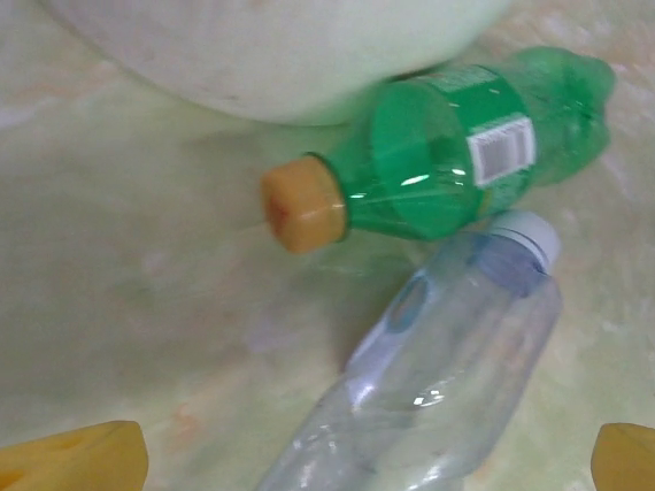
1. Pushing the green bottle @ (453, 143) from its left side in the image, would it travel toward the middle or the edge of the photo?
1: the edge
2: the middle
1
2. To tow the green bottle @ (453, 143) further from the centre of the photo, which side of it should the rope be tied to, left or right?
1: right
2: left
1
